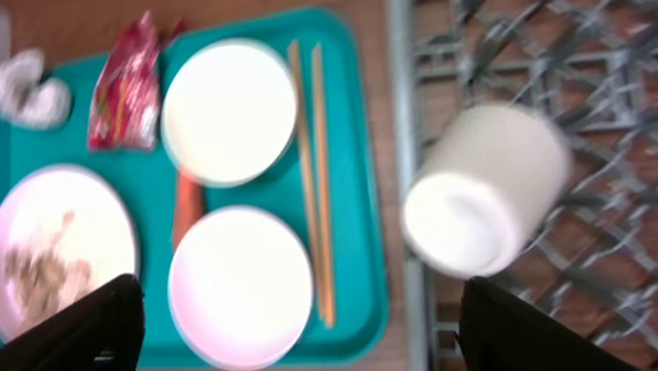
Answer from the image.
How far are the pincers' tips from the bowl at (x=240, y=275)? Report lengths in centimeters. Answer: I'd put it at 27.9 cm.
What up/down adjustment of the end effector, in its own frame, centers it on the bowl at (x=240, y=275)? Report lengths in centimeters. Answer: In the gripper frame, the vertical correction needed to align with the bowl at (x=240, y=275) is 18.0 cm down.
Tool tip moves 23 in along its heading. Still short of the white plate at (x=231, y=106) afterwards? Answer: No
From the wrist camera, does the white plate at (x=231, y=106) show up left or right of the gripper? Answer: Left!
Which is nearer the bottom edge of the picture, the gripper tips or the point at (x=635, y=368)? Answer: The point at (x=635, y=368) is nearer the bottom of the picture than the gripper tips.
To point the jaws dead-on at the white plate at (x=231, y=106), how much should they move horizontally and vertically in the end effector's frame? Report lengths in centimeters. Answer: It's 6.1 cm to the left and 4.7 cm down in the gripper's frame.
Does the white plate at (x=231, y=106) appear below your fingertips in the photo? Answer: No.
